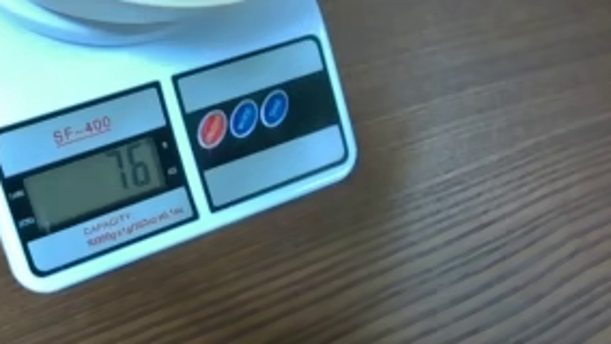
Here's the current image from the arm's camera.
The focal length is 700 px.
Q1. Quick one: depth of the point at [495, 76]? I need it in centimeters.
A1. 36.7cm.

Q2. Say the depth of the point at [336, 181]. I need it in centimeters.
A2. 30.2cm.

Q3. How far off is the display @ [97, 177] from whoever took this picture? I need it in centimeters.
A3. 24.8cm.

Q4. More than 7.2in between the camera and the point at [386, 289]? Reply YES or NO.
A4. YES.

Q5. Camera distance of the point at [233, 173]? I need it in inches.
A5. 10.9in.

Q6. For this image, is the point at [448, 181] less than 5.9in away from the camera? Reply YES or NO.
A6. NO.

